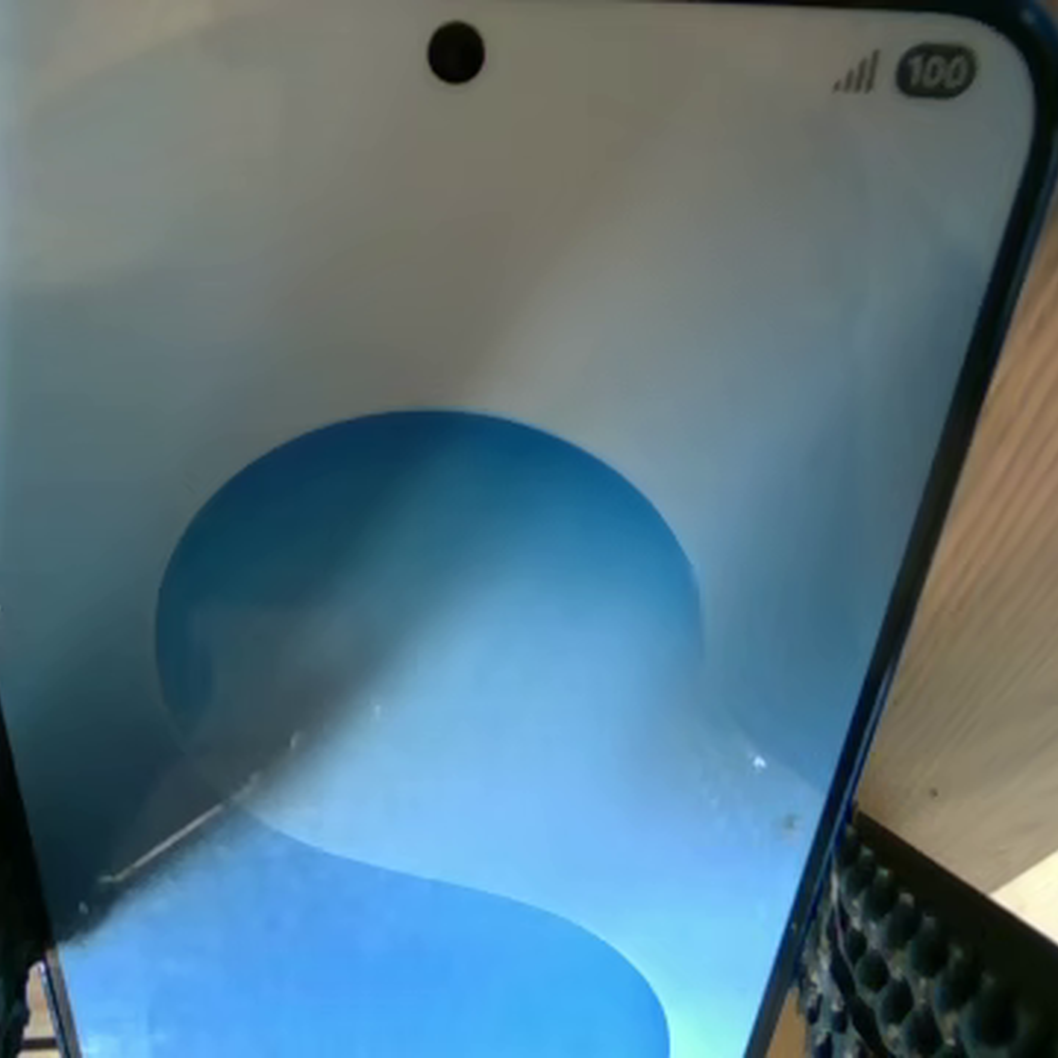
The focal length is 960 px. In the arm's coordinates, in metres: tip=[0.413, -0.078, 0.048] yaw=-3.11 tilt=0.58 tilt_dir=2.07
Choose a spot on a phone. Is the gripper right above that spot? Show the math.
Phone: pixel (448, 318)
Going straight down, the gripper lands at: (415, 867)
Error right in the image ≈ 0.009 m
Error up in the image ≈ 0.051 m
Image right, in the arm's axes = (cos(yaw), sin(yaw)) = (cos(-3.11), sin(-3.11)) = (-1.000, -0.032)
Image up, in the arm's axes = (-sin(yaw), cos(yaw)) = (0.032, -1.000)
Move = error right × image right + error up × image up = 0.009 × (-1.000, -0.032) + 0.051 × (0.032, -1.000) = (-0.007, -0.051) m
New position = tip + move = (0.413, -0.078) + (-0.007, -0.051) = (0.406, -0.129) m
Length of the move = √((-0.007)² + (-0.051)²) = 0.051 m
Lined up (within 0.02 m)? 0.051 ≥ 0.02, so no
